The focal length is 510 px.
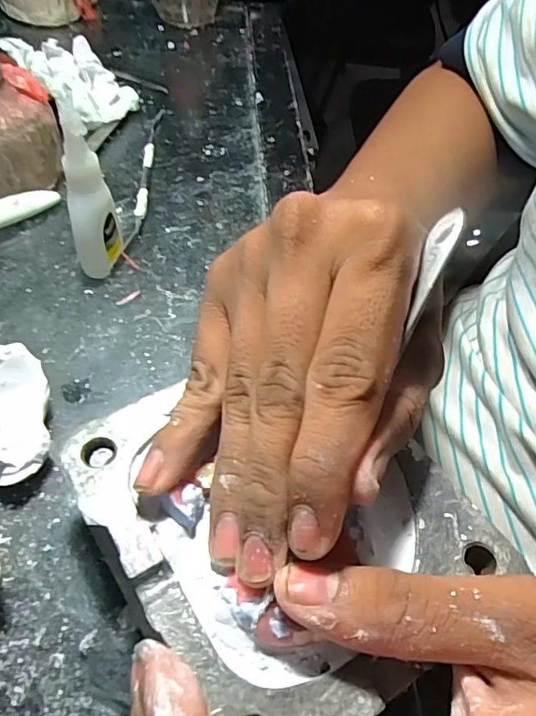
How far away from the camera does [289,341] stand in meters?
0.149

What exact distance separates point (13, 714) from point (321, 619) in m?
0.111

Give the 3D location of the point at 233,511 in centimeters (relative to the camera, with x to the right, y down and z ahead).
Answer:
(-1.1, 4.8, 15.5)

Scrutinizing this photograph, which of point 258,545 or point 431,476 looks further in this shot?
point 431,476

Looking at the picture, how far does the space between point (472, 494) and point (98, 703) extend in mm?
204

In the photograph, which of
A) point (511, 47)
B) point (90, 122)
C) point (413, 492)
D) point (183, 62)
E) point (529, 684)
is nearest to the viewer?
point (529, 684)

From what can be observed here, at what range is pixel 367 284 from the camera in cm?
14.7

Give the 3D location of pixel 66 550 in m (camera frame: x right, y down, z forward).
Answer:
(-0.079, 0.075, 0.192)

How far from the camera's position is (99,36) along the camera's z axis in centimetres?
49.9

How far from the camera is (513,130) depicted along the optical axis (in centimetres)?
32.2

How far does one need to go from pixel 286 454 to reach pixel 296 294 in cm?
4.7

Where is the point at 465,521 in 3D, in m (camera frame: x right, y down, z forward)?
(0.067, 0.056, 0.169)

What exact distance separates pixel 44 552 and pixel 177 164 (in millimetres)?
278

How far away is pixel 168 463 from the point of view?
0.532ft

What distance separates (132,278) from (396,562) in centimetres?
20.9

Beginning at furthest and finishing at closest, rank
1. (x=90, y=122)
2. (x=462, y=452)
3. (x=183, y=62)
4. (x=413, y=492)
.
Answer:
(x=183, y=62) → (x=90, y=122) → (x=462, y=452) → (x=413, y=492)

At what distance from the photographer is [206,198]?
0.347m

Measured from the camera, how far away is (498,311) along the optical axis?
0.992 feet

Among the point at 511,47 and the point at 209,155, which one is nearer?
the point at 511,47

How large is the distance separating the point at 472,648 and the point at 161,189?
31.8 cm

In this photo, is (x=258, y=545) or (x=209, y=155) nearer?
(x=258, y=545)

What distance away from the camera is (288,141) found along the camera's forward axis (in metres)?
0.404

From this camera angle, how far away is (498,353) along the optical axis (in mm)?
282
